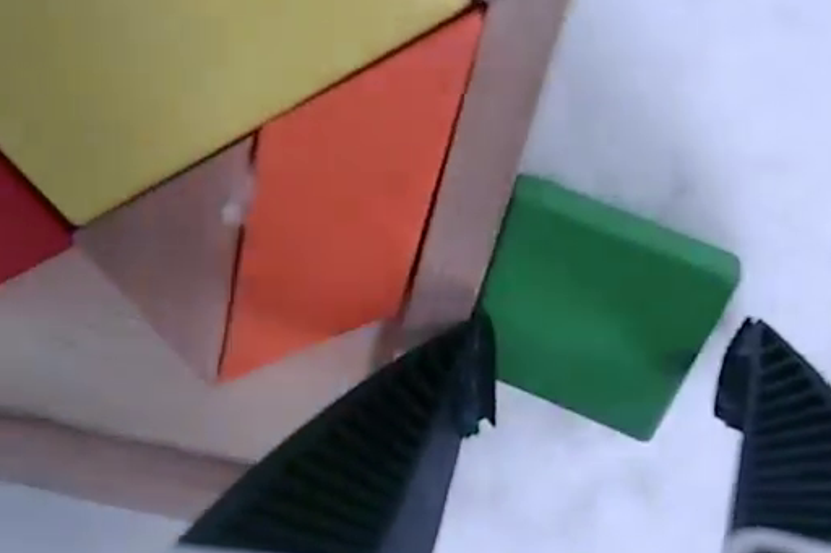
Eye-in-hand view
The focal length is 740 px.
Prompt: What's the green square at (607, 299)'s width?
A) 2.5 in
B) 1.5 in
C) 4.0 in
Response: B)

